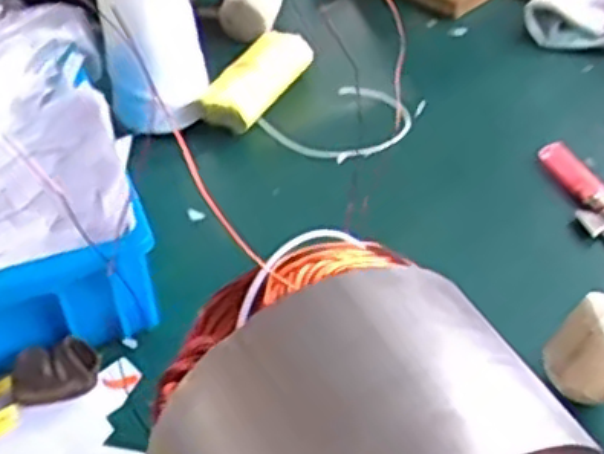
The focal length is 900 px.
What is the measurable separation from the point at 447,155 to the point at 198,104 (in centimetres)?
20.3

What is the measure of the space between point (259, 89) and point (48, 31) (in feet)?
0.523

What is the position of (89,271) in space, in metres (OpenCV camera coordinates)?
(-0.123, 0.027, 0.546)

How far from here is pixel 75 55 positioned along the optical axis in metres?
0.664

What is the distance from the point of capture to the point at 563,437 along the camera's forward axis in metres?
0.304

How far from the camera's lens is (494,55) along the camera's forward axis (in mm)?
828

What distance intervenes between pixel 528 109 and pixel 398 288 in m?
0.462

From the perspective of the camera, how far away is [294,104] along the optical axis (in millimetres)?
763

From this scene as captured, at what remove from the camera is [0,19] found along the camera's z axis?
688 mm

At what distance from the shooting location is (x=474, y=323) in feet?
1.161

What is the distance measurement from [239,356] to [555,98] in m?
0.521

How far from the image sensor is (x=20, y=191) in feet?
1.948

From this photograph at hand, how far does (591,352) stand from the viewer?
0.492 metres

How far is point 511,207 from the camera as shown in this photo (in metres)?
0.687

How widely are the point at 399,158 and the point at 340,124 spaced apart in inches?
2.40

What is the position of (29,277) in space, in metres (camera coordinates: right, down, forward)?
(-0.154, 0.030, 0.538)

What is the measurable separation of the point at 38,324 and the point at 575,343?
0.318 metres

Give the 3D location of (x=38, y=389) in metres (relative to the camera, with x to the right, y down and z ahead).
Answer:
(-0.153, 0.096, 0.549)
